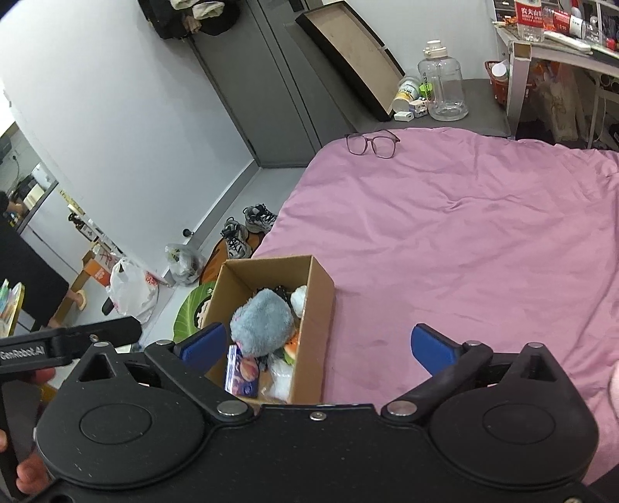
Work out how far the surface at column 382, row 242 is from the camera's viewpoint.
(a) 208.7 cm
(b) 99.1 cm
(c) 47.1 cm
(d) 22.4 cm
c

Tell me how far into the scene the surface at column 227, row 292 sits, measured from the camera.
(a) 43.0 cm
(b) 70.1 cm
a

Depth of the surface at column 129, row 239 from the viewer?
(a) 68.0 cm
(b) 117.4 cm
b

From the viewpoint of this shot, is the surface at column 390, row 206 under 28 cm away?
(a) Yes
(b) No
b

